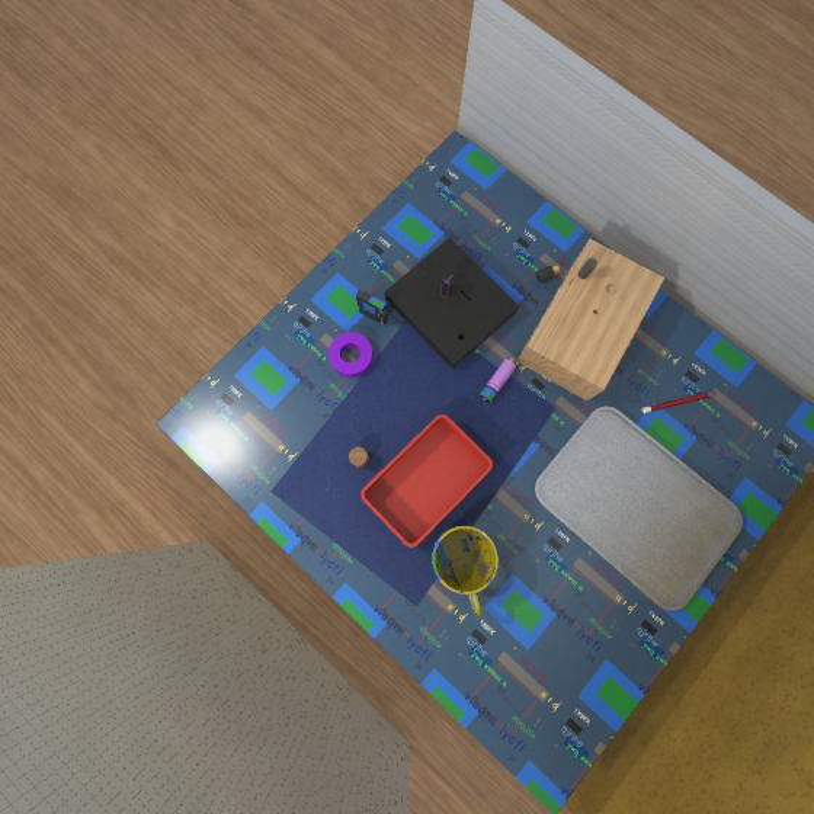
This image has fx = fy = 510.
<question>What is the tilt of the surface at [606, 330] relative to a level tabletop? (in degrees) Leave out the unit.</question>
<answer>0</answer>
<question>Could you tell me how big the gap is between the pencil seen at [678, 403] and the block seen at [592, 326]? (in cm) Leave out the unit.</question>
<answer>8</answer>
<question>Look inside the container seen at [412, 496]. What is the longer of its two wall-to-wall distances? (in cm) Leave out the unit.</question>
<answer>16</answer>
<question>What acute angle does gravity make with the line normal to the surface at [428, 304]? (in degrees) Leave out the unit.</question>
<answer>0</answer>
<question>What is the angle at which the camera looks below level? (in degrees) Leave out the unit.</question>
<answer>78</answer>
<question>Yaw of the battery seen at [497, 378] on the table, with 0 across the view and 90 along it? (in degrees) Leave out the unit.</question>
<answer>54</answer>
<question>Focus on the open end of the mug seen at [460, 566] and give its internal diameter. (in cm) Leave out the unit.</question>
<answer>8</answer>
